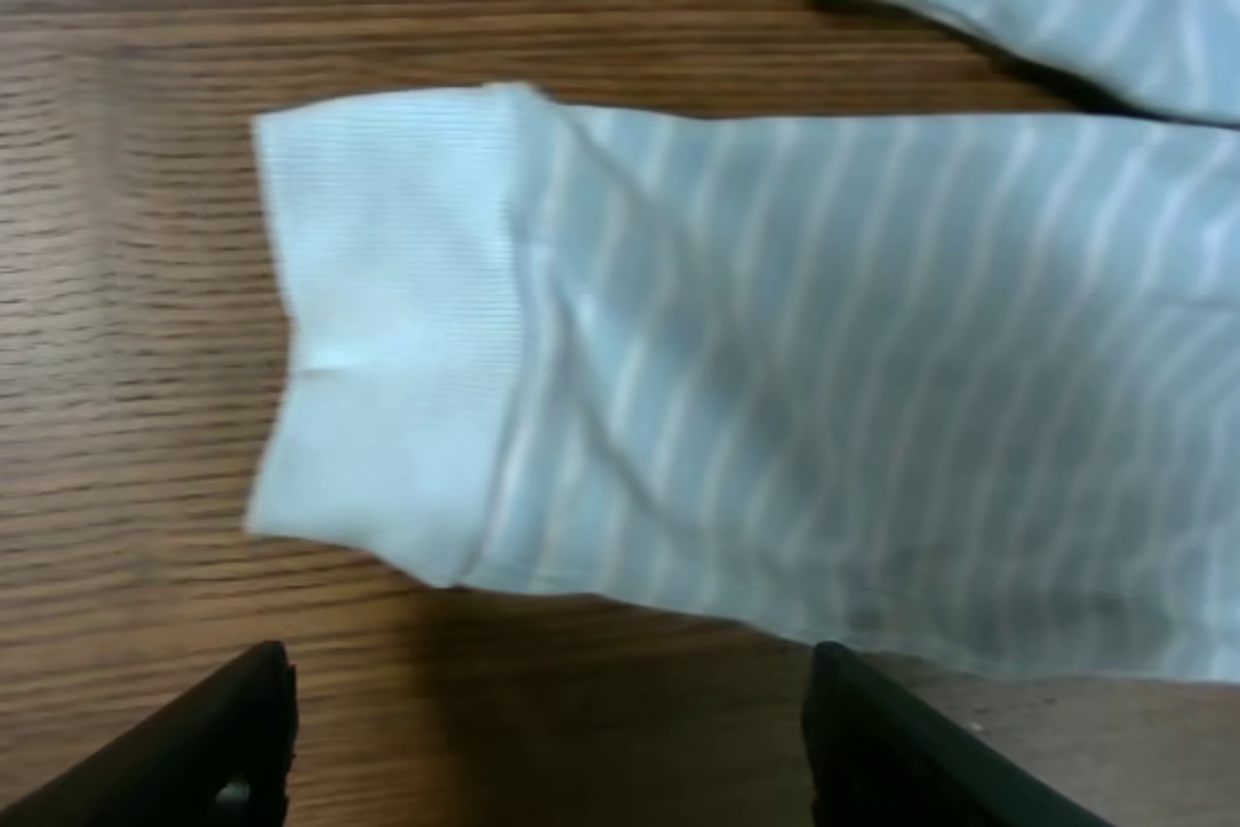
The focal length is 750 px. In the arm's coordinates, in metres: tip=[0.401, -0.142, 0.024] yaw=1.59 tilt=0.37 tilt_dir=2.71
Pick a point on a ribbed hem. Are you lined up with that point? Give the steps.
Ribbed hem: at (384, 164)
Going straight down, the gripper lands at: (517, 584)
Gap right in the picture ≈ -0.021 m
Gap up in the picture ≈ 0.066 m
Picture right, in the arm's axes = (cos(yaw), sin(yaw)) = (cos(1.59), sin(1.59)) = (-0.019, 1.000)
Picture up, in the arm's axes = (-sin(yaw), cos(yaw)) = (-1.000, -0.019)
Move = gap right × picture right + gap up × picture up = -0.021 × (-0.019, 1.000) + 0.066 × (-1.000, -0.019) = (-0.066, -0.022) m
New position = tip + move = (0.401, -0.142) + (-0.066, -0.022) = (0.335, -0.164) m
Distance to move = √((-0.066)² + (-0.022)²) = 0.070 m
Lined up (within 0.02 m)? 0.070 ≥ 0.02, so no
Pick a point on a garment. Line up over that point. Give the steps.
Garment: at (818, 377)
Going straight down, the gripper lands at: (517, 584)
Gap right in the picture ≈ 0.054 m
Gap up in the picture ≈ 0.036 m
Picture right, in the arm's axes = (cos(yaw), sin(yaw)) = (cos(1.59), sin(1.59)) = (-0.019, 1.000)
Picture up, in the arm's axes = (-sin(yaw), cos(yaw)) = (-1.000, -0.019)
Move = gap right × picture right + gap up × picture up = 0.054 × (-0.019, 1.000) + 0.036 × (-1.000, -0.019) = (-0.037, 0.053) m
New position = tip + move = (0.401, -0.142) + (-0.037, 0.053) = (0.364, -0.089) m
Distance to move = √((-0.037)² + 0.053²) = 0.065 m
Lined up before moving (within 0.02 m)? 0.065 ≥ 0.02, so no
